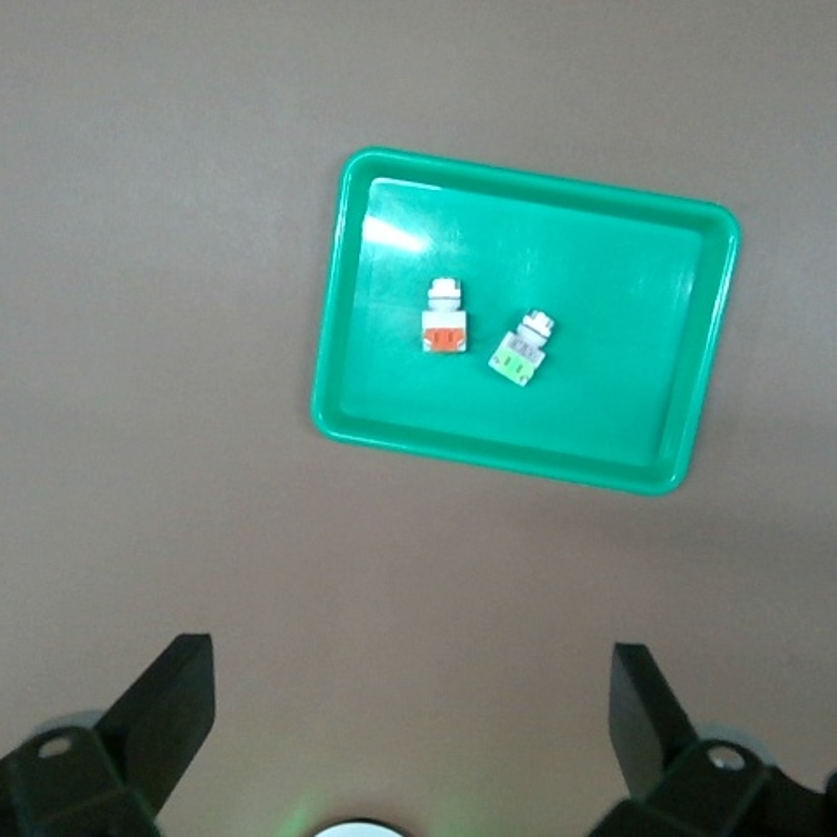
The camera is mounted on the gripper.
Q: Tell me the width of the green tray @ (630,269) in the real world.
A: Approx. 33.5 cm.
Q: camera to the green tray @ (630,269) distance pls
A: Approx. 59.0 cm.
